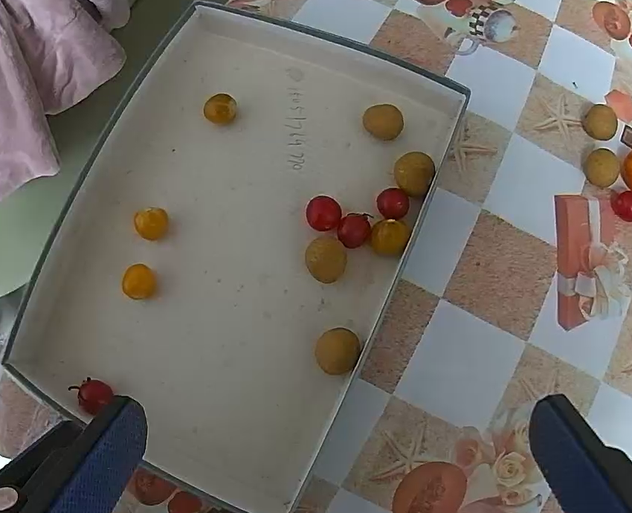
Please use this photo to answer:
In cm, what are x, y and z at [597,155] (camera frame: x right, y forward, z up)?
(19.2, 26.6, 7.1)

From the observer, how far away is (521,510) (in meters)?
0.235

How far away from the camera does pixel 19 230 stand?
655 mm

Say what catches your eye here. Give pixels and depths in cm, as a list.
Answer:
- checkered tablecloth (497, 283): 27.2 cm

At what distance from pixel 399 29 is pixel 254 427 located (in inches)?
12.00

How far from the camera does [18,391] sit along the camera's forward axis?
0.904 ft

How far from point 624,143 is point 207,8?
330 mm

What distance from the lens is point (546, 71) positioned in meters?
0.305

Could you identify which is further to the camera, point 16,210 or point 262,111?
point 16,210

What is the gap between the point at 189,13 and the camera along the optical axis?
292mm

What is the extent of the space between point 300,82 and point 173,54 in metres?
0.096

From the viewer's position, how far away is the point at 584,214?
277 millimetres

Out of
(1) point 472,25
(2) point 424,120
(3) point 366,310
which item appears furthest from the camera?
(1) point 472,25

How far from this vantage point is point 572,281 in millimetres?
267

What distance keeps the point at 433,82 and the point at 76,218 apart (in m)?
0.251

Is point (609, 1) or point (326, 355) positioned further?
point (609, 1)

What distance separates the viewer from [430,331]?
26.9 centimetres

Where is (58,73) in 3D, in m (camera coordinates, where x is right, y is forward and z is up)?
(-0.326, 0.477, 0.230)
